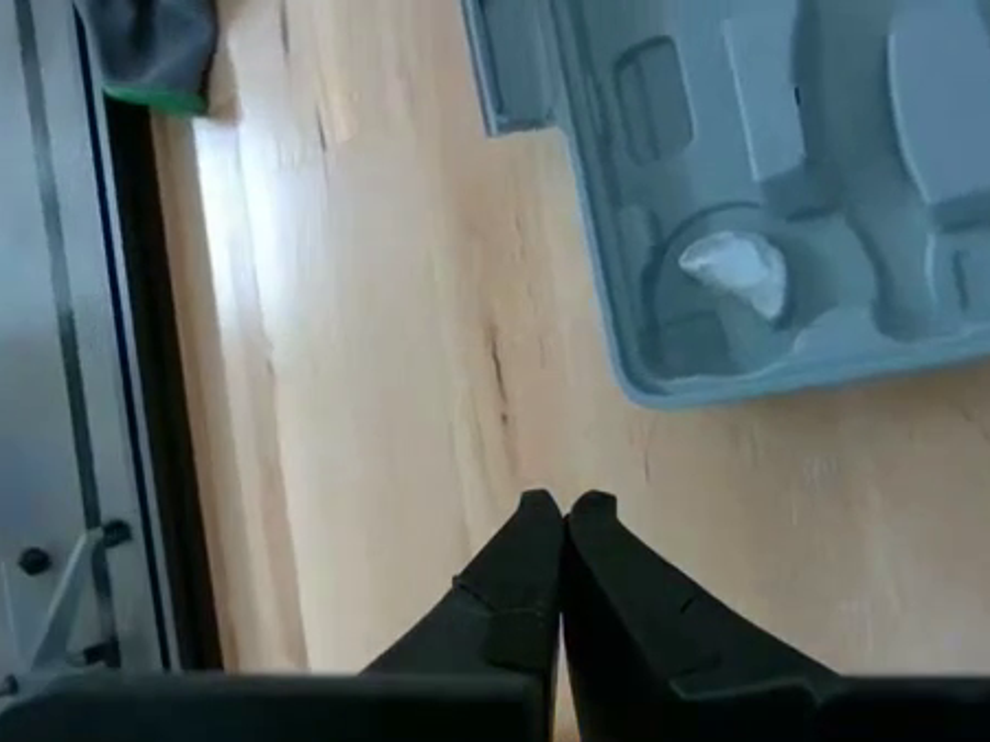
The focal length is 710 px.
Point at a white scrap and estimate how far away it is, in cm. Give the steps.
Location: (734, 262)
Opposite edges: (699, 242), (787, 291)
Apparent span = sqrt((787 - 699)^2 + (291 - 242)^2) = 101 px
True span: about 2.6 cm
Distance from the camera = focal length * true span / apparent span = 710 * 2.6 / 101 = 18.3 cm
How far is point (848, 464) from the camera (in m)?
0.187
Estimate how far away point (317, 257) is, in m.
0.276
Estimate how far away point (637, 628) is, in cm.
6.6
